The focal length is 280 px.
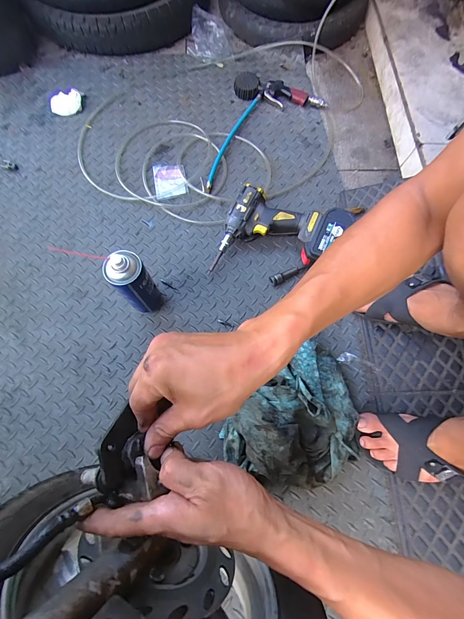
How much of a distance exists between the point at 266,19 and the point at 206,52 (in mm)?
197

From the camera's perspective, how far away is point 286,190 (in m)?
0.731

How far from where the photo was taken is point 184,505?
0.724 feet

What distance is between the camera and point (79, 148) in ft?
2.473

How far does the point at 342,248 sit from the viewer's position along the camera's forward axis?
0.954ft

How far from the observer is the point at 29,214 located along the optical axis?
2.242 feet

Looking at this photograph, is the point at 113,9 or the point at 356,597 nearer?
the point at 356,597

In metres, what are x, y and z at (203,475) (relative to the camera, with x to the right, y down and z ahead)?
(-0.023, 0.134, 0.228)

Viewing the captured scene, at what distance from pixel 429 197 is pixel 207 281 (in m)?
0.445

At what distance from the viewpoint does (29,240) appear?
0.662m

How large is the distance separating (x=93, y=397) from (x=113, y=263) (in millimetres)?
283

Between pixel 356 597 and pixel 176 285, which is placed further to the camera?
pixel 176 285

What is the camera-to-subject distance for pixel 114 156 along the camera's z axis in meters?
0.756

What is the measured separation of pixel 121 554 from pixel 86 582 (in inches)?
1.42

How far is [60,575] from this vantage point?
0.311 metres

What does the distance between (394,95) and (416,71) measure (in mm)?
74

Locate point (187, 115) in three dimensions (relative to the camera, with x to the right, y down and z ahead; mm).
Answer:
(-126, -554, 805)

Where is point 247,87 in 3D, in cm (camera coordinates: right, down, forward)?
(4.3, -63.9, 81.1)

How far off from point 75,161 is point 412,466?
100.6 cm

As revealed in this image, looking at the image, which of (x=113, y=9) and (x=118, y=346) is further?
(x=113, y=9)

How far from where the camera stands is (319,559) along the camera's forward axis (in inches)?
8.89

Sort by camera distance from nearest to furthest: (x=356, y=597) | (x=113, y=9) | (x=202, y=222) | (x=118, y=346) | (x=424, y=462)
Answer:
(x=356, y=597) → (x=424, y=462) → (x=118, y=346) → (x=202, y=222) → (x=113, y=9)

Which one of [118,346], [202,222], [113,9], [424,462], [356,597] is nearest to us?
[356,597]
